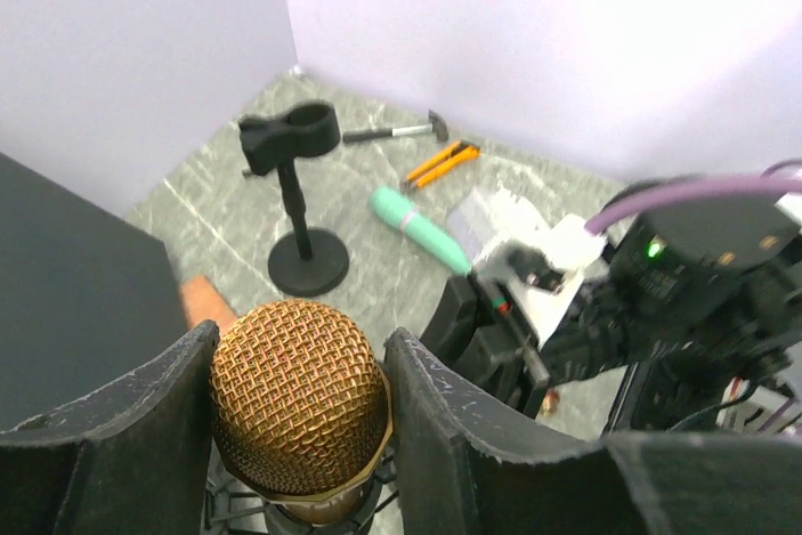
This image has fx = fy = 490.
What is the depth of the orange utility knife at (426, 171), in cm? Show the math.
True span ≈ 13.3 cm
Edges: (400, 186), (474, 145)
Apparent span = √((474 − 400)² + (186 − 145)²) = 85 px
Distance = focal length × true span ÷ apparent span = 490 × 13.3 ÷ 85 = 76.7 cm
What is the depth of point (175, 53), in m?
0.720
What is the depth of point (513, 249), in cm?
21.9
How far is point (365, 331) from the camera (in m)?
0.611
